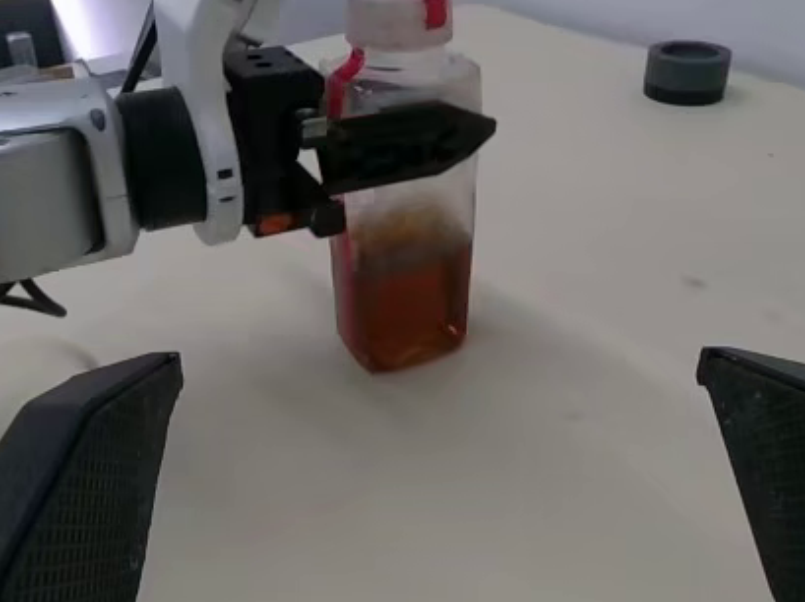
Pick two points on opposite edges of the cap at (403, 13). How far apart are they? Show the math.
Actual size ≈ 3.6 cm
Edges: (347, 13), (451, 13)
Size in pixels = 451 − 347 = 104 px
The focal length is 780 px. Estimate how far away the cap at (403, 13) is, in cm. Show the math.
Depth = focal length × actual size / size in pixels = 780 × 3.6 / 104 = 27.0 cm
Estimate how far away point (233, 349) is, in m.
0.346
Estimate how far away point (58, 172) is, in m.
0.240
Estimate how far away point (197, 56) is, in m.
0.241
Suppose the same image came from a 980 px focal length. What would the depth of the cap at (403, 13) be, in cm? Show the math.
Depth = focal length × actual size / size in pixels = 980 × 3.6 / 104 = 33.9 cm
